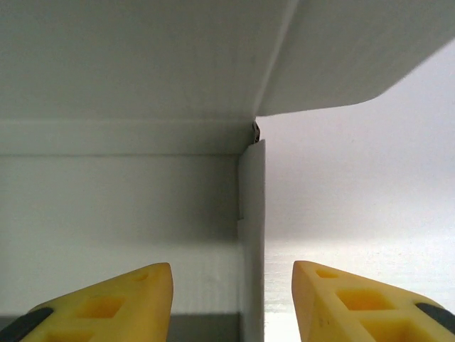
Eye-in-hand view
### Is 5 cm more than the distance from the fingertips to the paper box located at (121,206)?
no

